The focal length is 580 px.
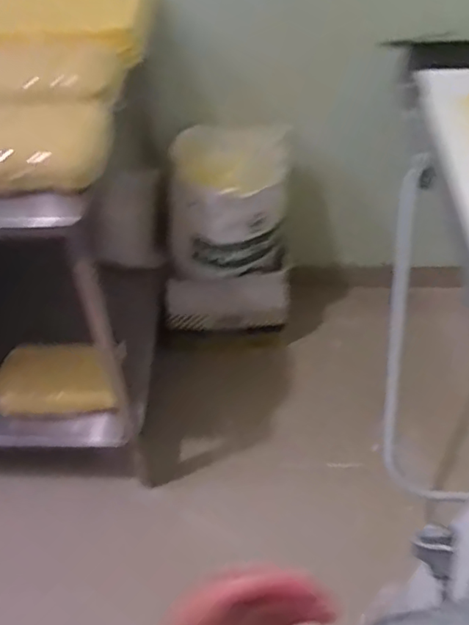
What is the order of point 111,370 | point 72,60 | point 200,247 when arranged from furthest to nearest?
1. point 200,247
2. point 111,370
3. point 72,60

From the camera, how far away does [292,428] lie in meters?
1.83

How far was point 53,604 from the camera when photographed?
5.901 ft

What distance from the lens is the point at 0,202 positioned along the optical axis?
1.01 m

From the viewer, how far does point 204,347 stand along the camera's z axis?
71.59 inches

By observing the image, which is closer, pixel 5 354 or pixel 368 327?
pixel 5 354

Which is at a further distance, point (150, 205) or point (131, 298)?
point (150, 205)

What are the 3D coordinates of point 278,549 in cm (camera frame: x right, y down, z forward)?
(13.4, 72.1, 172.7)

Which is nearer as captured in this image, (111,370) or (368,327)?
(111,370)

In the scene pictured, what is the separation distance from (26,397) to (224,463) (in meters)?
0.63

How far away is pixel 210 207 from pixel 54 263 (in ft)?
1.37

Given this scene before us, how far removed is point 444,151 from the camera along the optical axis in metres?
1.10

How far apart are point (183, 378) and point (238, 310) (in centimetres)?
27.5

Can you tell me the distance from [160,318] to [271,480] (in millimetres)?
600

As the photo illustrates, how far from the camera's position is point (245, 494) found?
1.74 meters

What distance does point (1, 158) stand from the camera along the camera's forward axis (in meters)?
0.96

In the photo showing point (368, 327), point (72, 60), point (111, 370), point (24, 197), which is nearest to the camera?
point (24, 197)

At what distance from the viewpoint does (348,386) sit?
6.244 feet

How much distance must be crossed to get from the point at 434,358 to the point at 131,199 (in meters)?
1.05

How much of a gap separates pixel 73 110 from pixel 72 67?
0.306 feet

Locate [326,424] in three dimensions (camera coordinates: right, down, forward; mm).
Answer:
(293, 359, 1850)

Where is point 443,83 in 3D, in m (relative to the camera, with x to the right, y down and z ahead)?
(0.380, -0.416, 1.124)

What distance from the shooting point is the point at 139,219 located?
1864mm
